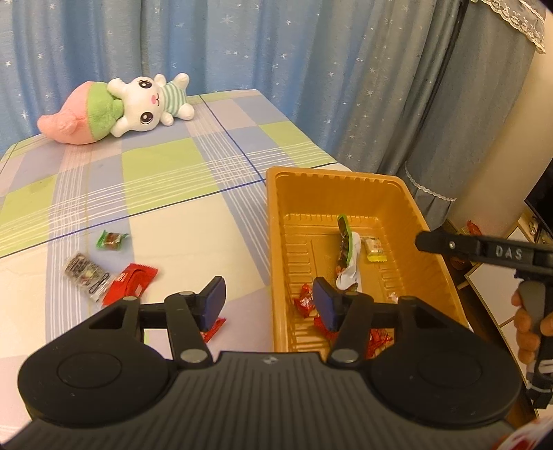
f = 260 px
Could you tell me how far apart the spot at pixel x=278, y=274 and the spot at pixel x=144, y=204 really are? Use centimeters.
Approximately 24.4 cm.
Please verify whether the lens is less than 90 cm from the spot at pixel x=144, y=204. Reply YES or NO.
YES
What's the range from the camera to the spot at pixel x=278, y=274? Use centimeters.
It's about 23.8 cm away.
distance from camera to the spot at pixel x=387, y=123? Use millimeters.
1112 mm, roughly.
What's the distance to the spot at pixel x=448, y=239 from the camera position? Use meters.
About 0.189 m from the camera.
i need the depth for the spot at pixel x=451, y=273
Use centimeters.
It's about 125.9 cm away.
